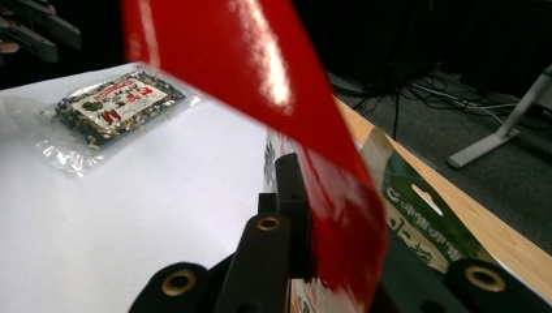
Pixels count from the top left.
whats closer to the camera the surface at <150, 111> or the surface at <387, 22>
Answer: the surface at <150, 111>
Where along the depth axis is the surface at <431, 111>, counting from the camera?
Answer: 163.6 cm
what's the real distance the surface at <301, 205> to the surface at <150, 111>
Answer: 45.2 cm
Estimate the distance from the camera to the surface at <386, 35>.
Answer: 146.2 cm
